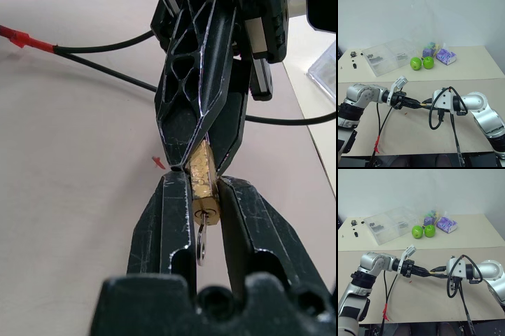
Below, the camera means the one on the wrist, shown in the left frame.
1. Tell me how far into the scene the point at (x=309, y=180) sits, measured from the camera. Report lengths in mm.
about 290 millimeters
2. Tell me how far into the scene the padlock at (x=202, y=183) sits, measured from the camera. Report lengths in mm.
about 94 millimeters
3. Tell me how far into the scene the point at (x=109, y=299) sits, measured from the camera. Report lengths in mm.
about 48 millimeters
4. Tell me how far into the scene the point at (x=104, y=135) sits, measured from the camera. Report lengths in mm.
about 216 millimeters
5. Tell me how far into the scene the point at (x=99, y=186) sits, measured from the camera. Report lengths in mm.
about 193 millimeters
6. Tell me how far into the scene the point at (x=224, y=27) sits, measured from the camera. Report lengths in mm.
about 109 millimeters
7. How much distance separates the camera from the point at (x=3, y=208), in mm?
about 164 millimeters
